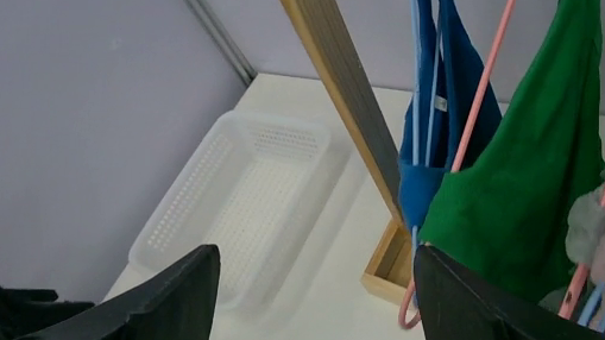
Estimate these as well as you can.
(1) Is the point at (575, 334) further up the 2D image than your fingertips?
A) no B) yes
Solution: A) no
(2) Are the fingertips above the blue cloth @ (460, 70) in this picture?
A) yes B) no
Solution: B) no
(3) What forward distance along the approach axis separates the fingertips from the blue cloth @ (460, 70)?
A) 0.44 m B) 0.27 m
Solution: B) 0.27 m
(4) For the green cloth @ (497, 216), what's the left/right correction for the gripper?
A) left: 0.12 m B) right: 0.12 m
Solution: B) right: 0.12 m
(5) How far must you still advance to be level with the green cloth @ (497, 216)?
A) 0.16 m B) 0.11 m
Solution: B) 0.11 m
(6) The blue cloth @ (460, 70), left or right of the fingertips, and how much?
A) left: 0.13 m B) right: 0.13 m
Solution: B) right: 0.13 m
